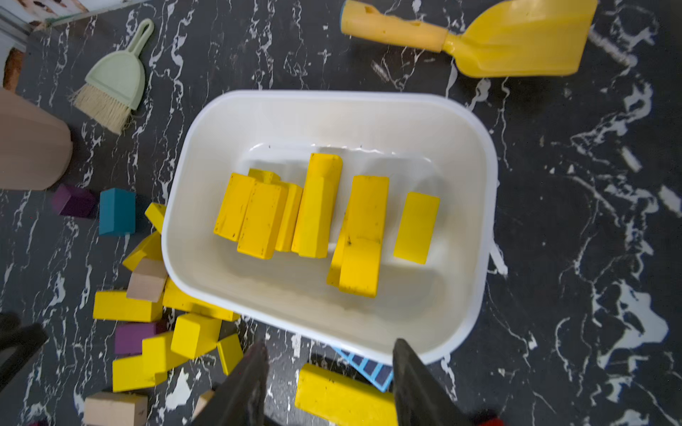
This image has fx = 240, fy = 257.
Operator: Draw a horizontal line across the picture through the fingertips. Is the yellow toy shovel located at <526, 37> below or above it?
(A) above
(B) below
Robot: (A)
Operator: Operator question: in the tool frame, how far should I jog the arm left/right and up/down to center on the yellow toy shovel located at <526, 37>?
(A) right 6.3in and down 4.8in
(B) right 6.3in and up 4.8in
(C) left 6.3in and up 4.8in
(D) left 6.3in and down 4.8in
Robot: (B)
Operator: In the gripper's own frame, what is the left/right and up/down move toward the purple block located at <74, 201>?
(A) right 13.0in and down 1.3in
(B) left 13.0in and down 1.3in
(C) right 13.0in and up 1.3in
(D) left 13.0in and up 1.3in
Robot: (B)
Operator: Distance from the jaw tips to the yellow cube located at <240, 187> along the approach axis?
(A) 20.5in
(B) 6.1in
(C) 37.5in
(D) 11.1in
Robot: (B)
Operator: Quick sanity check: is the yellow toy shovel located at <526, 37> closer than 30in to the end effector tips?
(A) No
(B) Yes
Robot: (B)
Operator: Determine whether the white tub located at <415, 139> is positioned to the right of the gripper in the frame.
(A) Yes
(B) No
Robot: (A)
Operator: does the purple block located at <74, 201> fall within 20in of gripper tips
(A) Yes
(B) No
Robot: (A)
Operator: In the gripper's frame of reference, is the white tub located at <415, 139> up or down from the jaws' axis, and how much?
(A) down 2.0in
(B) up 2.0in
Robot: (B)
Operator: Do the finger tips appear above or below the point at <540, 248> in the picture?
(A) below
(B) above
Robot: (A)
